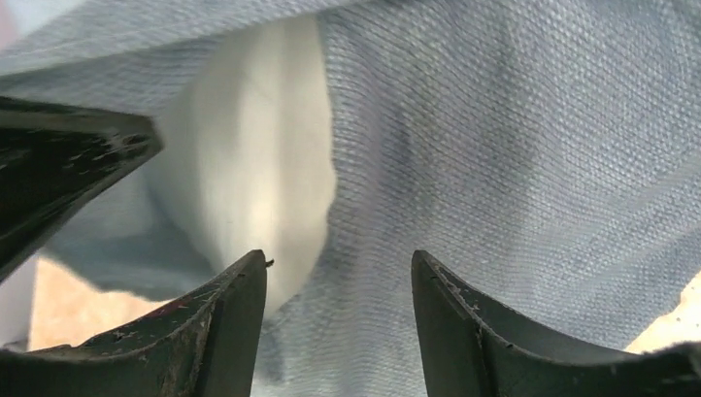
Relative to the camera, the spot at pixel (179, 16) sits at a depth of 113 millimetres.
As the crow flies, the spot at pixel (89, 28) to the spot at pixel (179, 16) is 22 millimetres.
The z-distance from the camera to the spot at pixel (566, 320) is 218 millimetres.
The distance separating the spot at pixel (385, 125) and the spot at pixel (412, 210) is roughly 38 millimetres.
